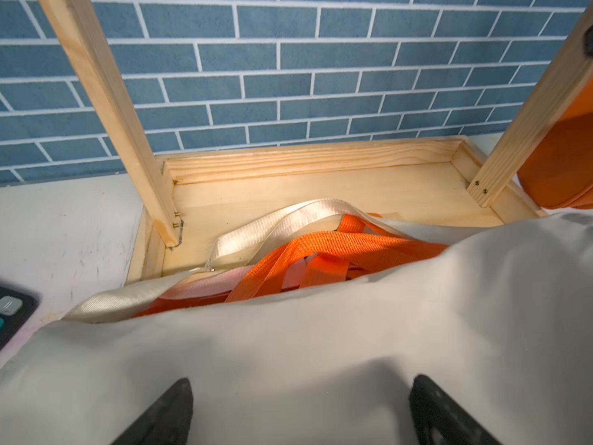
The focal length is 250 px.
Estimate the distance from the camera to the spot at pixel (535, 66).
552 mm
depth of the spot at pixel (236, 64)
403 mm
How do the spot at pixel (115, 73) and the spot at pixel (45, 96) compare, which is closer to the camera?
the spot at pixel (115, 73)
